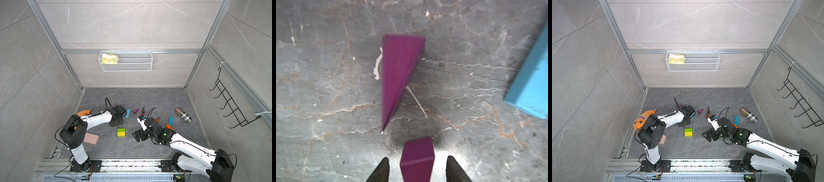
Distance, please: fingertips to the purple wedge at (417, 171).
1.7 centimetres
